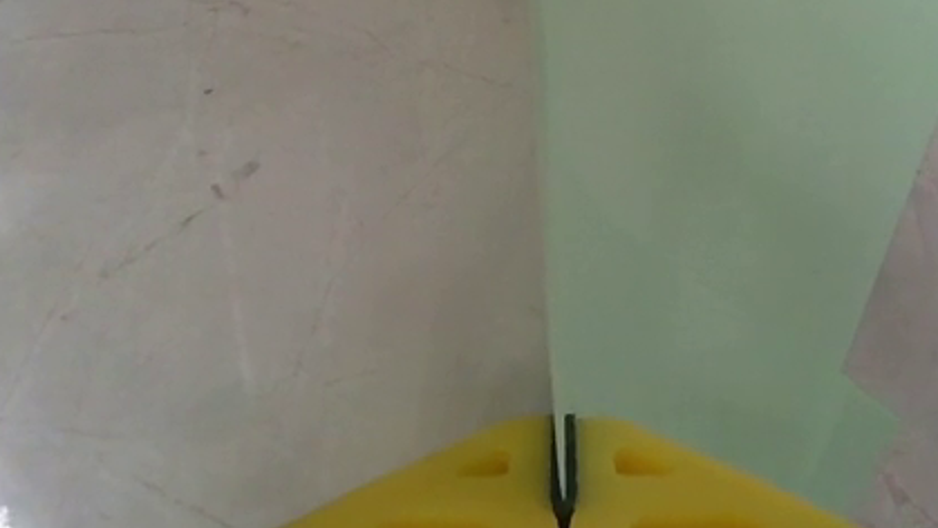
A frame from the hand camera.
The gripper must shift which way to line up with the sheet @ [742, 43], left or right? right
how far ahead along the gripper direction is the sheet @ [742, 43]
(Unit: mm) 54
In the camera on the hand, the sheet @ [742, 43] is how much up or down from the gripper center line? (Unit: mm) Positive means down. -28
